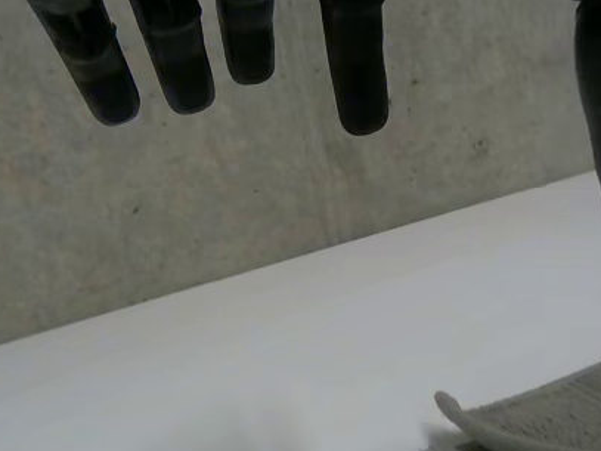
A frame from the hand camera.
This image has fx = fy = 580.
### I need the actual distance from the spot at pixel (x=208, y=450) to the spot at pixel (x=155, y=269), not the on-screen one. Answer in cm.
Straight line: 34 cm.

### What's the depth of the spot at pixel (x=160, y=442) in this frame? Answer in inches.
Roughly 17 in from the viewpoint.

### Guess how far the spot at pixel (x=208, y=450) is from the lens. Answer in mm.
The spot at pixel (x=208, y=450) sits about 408 mm away.

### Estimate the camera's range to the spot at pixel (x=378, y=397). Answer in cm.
I'd estimate 42 cm.

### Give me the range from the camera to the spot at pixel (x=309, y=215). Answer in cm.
Estimated at 75 cm.

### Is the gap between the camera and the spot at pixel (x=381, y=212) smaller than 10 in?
no

